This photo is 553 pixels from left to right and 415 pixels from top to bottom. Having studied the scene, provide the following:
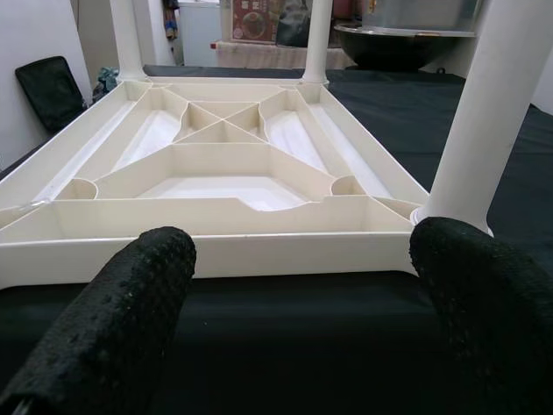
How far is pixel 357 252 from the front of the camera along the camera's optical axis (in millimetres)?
220

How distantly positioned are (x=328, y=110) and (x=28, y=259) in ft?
1.500

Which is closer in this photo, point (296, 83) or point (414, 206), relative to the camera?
point (414, 206)

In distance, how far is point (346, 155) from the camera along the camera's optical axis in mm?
408

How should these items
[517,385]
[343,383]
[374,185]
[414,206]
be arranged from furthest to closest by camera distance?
[374,185] > [414,206] > [343,383] > [517,385]

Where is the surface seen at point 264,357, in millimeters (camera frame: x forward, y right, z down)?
(204, -7, 85)

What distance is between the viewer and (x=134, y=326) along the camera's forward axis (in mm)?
65

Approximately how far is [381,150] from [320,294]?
0.191 meters

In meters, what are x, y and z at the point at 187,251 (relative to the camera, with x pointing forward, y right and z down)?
(0.099, -0.024, 0.012)

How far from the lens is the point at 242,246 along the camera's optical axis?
20.6 centimetres

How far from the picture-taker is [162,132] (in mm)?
464

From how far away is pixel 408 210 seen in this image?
0.850 feet

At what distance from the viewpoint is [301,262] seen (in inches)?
8.71

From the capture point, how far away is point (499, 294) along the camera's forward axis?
67 mm

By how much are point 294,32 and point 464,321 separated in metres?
1.313

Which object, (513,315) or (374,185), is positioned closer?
(513,315)

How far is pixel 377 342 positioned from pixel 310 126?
0.331 meters

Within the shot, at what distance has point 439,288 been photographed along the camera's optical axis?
0.288 feet

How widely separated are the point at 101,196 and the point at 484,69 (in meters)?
0.271

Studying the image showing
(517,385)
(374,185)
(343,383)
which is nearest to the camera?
(517,385)

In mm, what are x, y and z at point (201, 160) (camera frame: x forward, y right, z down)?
(354, -74, -47)

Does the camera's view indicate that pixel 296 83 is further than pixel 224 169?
Yes

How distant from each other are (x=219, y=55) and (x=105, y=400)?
1339 mm
